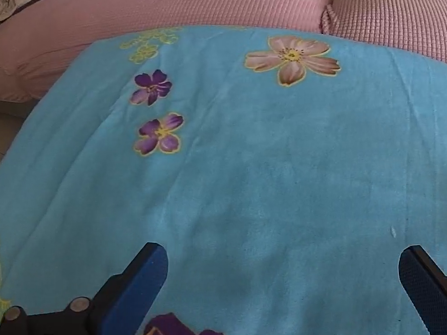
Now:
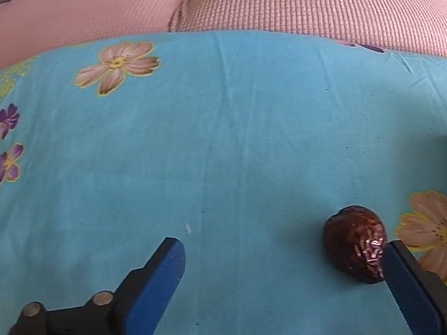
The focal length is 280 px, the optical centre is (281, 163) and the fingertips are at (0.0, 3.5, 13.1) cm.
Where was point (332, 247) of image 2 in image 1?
out of view
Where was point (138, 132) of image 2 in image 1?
[335, 131]
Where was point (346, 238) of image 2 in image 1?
out of view
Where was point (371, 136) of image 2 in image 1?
out of view
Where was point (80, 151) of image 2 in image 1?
[268, 137]
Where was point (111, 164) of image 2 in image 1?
[310, 158]
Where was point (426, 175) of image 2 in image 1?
out of view
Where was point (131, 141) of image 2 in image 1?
[328, 138]
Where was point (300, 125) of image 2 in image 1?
out of view
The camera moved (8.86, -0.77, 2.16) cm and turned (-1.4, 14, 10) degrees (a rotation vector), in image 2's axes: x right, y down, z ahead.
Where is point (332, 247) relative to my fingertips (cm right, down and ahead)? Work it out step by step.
Same point in image 1: out of view, so can't triangulate
Depth by eye ≈ 14.2 cm
Right of the camera ≈ 2.7 cm
Down from the camera ≈ 4.5 cm
Offset = (right, down, depth) − fingertips = (2.7, 4.5, 14.2) − (0.0, 3.5, 13.1) = (2.7, 1.0, 1.1) cm
Between the fingers? maybe
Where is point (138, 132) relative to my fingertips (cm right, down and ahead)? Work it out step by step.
Same point in image 1: (335, 131)
Lens distortion: too large to triangulate
Depth by eye ≈ 18.3 cm
Right of the camera ≈ -10.3 cm
Down from the camera ≈ -2.3 cm
Offset = (right, down, depth) − fingertips = (-10.3, -2.3, 18.3) − (0.0, 3.5, 13.1) = (-10.3, -5.8, 5.2) cm
Between the fingers? no
